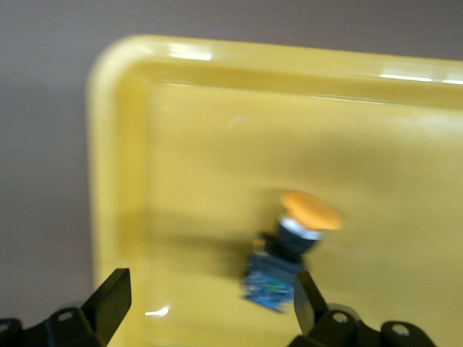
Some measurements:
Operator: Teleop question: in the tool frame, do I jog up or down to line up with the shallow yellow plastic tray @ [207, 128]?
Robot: Up.
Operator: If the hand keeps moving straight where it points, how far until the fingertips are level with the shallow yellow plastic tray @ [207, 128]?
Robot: 3.8 cm.
